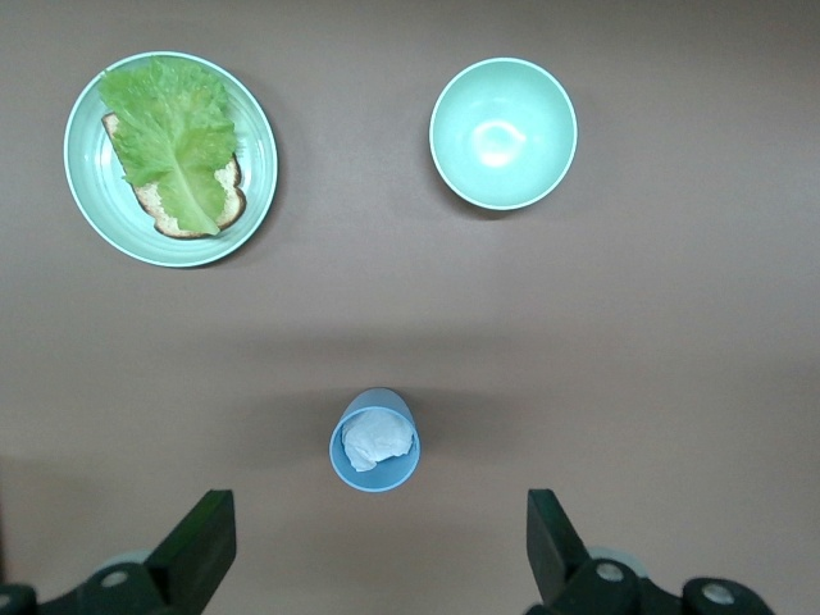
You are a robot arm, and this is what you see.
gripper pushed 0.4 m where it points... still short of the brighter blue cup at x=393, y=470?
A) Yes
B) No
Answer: B) No
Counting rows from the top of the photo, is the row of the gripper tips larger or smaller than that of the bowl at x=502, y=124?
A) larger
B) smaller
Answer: A) larger
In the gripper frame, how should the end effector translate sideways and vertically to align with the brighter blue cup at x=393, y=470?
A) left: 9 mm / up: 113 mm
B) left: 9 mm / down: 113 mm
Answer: B) left: 9 mm / down: 113 mm
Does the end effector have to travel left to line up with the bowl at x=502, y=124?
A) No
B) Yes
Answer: A) No
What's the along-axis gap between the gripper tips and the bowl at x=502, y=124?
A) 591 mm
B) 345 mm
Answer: B) 345 mm
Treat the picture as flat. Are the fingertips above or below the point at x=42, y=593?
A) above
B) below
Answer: A) above
